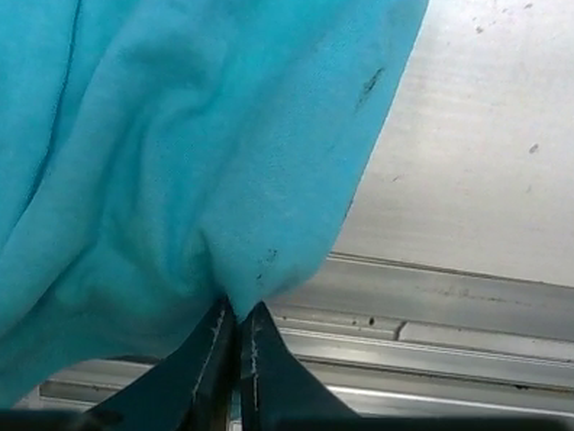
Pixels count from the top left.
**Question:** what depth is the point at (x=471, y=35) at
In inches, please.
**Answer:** 6.3

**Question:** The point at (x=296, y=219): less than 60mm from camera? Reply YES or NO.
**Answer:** NO

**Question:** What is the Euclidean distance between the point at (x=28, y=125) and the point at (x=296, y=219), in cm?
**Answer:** 7.4

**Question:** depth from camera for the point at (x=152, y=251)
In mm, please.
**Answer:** 138

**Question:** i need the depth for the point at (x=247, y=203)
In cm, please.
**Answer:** 13.4

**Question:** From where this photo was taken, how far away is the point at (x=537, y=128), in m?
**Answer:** 0.167

